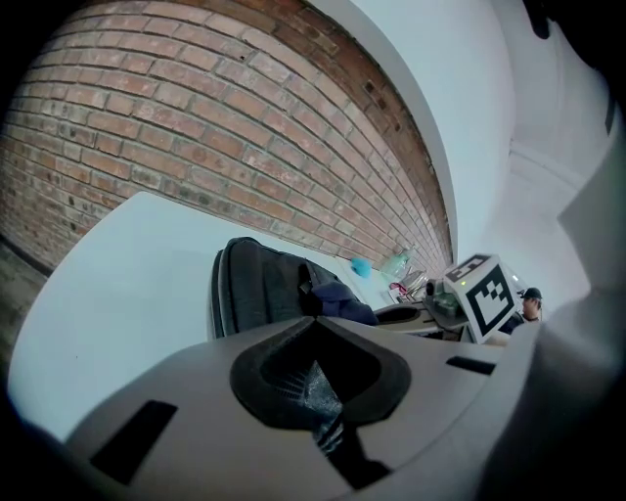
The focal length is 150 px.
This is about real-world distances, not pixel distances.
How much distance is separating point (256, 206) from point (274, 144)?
0.659 ft

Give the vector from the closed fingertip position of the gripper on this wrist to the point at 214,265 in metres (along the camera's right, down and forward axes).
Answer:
(-0.131, -0.031, 0.056)

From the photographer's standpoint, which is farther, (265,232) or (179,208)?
(265,232)

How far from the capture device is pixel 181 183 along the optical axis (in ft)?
1.056

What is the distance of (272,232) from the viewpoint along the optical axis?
535 mm

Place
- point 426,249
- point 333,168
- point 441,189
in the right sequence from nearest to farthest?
point 333,168
point 441,189
point 426,249

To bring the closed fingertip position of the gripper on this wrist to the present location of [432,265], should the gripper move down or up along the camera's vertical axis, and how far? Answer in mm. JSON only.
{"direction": "down", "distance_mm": 180}

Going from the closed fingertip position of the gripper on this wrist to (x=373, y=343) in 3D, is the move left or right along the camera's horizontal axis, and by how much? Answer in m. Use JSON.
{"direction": "right", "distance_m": 0.023}

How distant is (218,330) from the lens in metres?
0.108

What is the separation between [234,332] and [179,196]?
466 millimetres

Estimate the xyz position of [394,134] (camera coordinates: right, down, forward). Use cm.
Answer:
(32.6, -45.0, 45.4)

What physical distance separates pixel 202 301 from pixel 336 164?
1.763ft

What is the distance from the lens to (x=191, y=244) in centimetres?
29.3

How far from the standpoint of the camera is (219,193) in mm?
386

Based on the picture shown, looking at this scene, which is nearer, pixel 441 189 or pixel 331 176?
pixel 331 176

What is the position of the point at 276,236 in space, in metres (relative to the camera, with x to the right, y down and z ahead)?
(-0.138, -0.044, 0.552)

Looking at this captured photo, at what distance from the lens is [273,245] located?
51.2 cm

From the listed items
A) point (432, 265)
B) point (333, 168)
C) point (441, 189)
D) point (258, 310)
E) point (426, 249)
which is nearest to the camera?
point (258, 310)

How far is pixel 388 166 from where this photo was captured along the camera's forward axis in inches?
21.21

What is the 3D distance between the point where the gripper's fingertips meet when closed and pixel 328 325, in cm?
2.0

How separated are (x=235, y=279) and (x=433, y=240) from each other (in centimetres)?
159.5

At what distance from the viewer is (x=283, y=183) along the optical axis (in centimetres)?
44.4

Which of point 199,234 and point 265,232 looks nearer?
point 199,234

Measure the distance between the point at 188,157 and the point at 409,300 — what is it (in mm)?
1100

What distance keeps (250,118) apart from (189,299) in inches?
17.63

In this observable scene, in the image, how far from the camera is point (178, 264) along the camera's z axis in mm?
237

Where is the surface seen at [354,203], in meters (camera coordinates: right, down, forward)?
(0.178, -0.189, 0.593)
